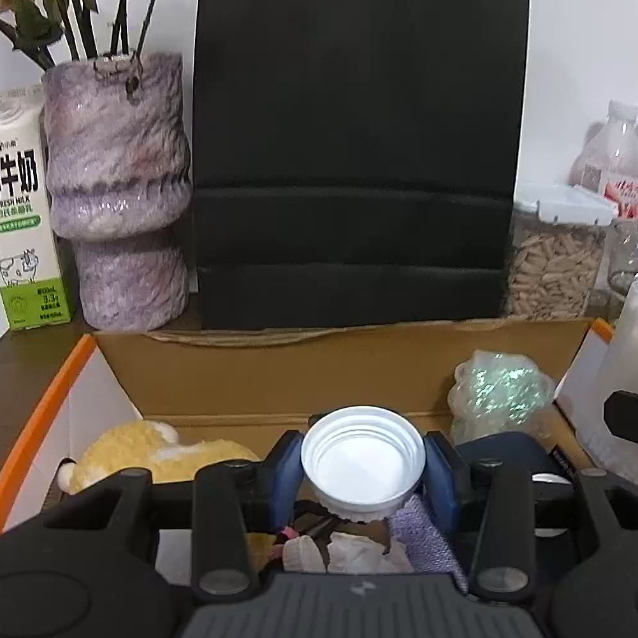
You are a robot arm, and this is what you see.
<question>Counting pixel columns from the left edge, does the milk carton at column 9, row 147 come after the middle column?
[A] no
[B] yes</question>
<answer>A</answer>
<question>For the white lid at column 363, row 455 and the white cap at column 618, row 109 to be equally far from the camera by moving only the white lid, should the white lid go toward the camera or away from the camera?
[A] away from the camera
[B] toward the camera</question>
<answer>A</answer>
<question>Would the white lid take up less of the picture if it were relocated to the white cap at column 618, row 109's position?
[A] yes
[B] no</question>
<answer>A</answer>
<question>In image pixel coordinates, with x growing rightward, does the white cap at column 618, row 109 have a smaller x value than the white lid?
[A] yes
[B] no</question>
<answer>B</answer>
<question>Turn this photo 90° to the right: does the white cap at column 618, row 109 end up above or below the white lid?
[A] above
[B] below</question>
<answer>B</answer>
